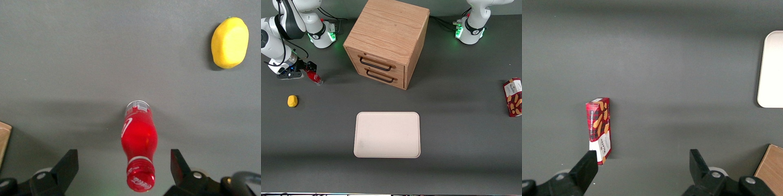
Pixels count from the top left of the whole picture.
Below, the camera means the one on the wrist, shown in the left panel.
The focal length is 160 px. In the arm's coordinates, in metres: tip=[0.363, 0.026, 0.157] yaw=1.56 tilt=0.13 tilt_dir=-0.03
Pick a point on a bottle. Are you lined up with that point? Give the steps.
Bottle: pixel (139, 137)
Where the gripper would land: (124, 130)
Gap right in the image ≈ 0.017 m
Gap up in the image ≈ -0.001 m
Image right, in the arm's axes = (cos(yaw), sin(yaw)) = (cos(1.56), sin(1.56)) = (0.011, 1.000)
Image up, in the arm's axes = (-sin(yaw), cos(yaw)) = (-1.000, 0.011)
Move = gap right * image right + gap up * image up = 0.017 * (0.011, 1.000) + (-0.001) * (-1.000, 0.011) = (0.001, 0.017) m
New position = tip + move = (0.363, 0.026) + (0.001, 0.017) = (0.364, 0.043) m
Length of the move = sqrt(0.001^2 + 0.017^2) = 0.017 m
Lined up (within 0.02 m)? 0.017 < 0.02, so yes
